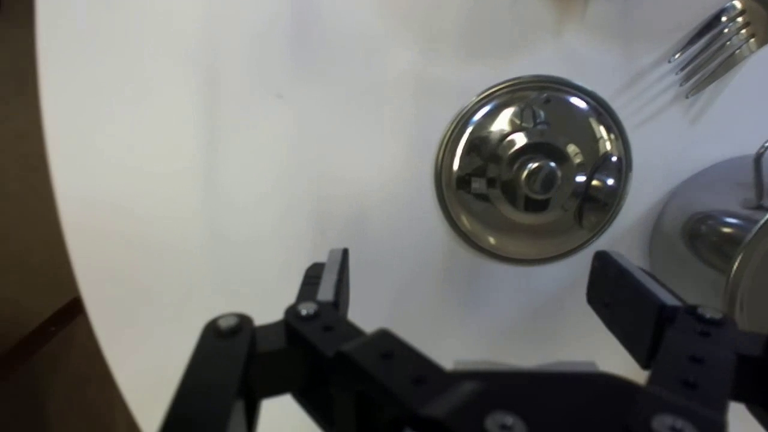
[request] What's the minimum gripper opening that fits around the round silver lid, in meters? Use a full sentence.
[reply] A grasp on the round silver lid requires a jaw opening of about 0.094 metres.
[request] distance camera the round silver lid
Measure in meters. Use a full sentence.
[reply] The photo places the round silver lid at a depth of 0.214 metres.
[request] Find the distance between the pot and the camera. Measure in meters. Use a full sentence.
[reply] From the lens, the pot is about 0.188 metres away.
